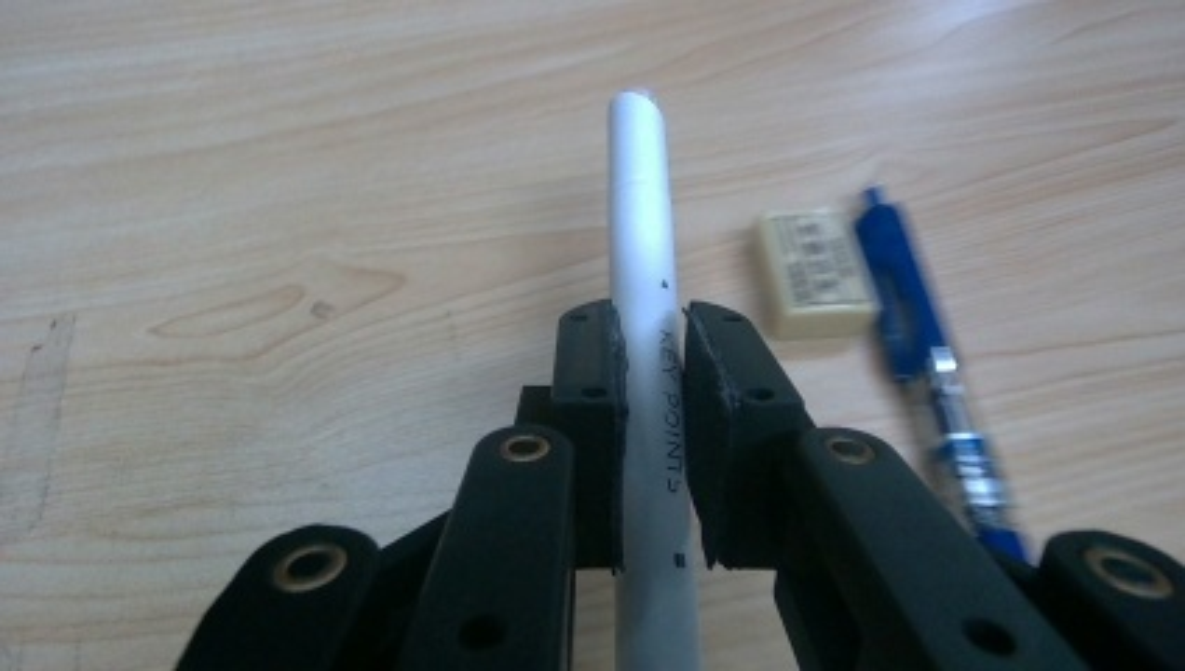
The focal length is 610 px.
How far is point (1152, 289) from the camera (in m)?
0.16
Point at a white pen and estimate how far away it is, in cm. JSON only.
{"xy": [655, 580], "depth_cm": 9.1}
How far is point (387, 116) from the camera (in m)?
0.19
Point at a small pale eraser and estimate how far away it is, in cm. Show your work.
Pixel: (811, 258)
Endpoints: (806, 212), (827, 337)
Size in the image = √((827 − 806)² + (337 − 212)²) = 127 px
True size ≈ 3.2 cm
Depth = focal length × true size / size in the image = 610 × 3.2 / 127 = 15.4 cm
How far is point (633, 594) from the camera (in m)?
0.09
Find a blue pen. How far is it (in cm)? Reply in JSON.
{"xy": [920, 353], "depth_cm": 14.0}
